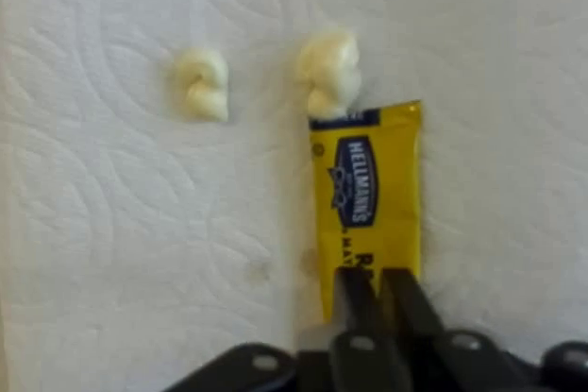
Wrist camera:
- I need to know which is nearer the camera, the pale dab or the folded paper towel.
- the pale dab
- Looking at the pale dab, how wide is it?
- ~1.6 centimetres
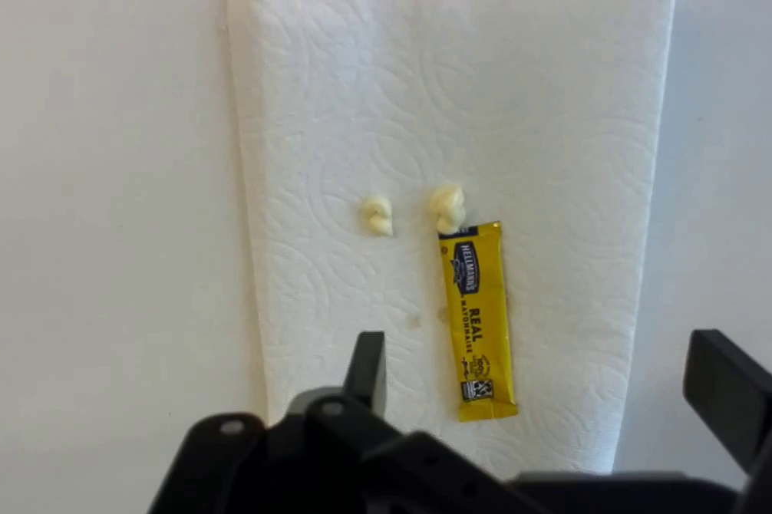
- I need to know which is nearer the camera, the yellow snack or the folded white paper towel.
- the folded white paper towel
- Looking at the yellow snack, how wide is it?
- ~2.8 centimetres
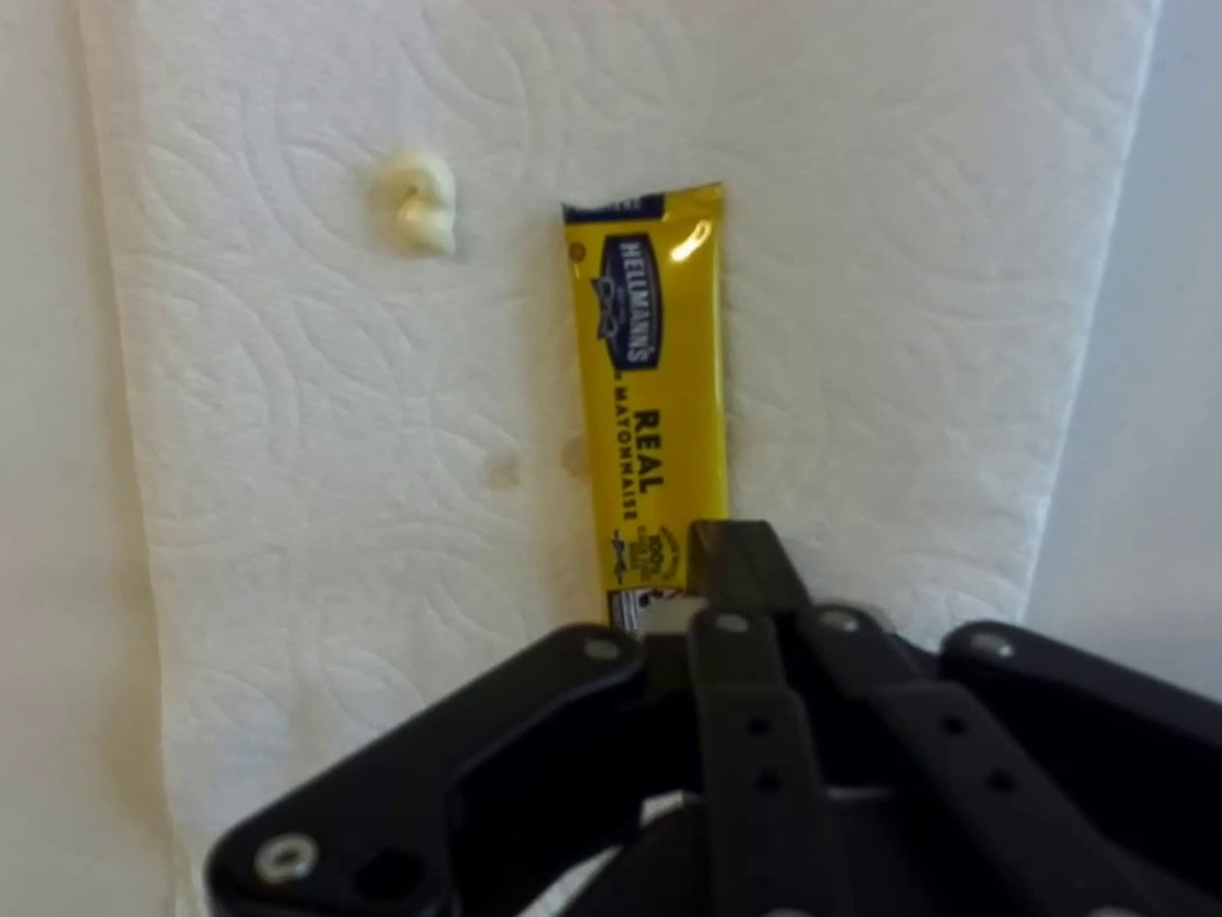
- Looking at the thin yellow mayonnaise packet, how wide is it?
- ~2.7 centimetres
